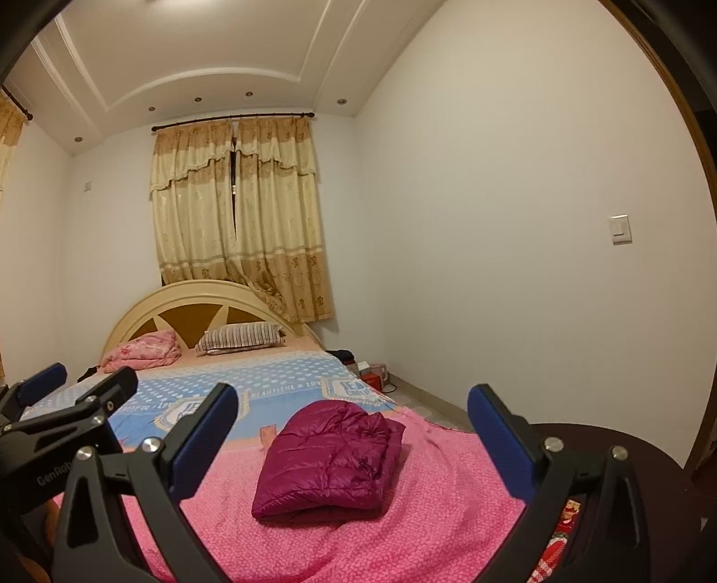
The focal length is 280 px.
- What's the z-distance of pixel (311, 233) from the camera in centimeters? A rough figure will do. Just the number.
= 226
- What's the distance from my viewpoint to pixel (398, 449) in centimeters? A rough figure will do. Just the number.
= 44
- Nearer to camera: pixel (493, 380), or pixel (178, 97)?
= pixel (493, 380)
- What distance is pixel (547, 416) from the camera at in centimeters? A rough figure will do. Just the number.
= 94
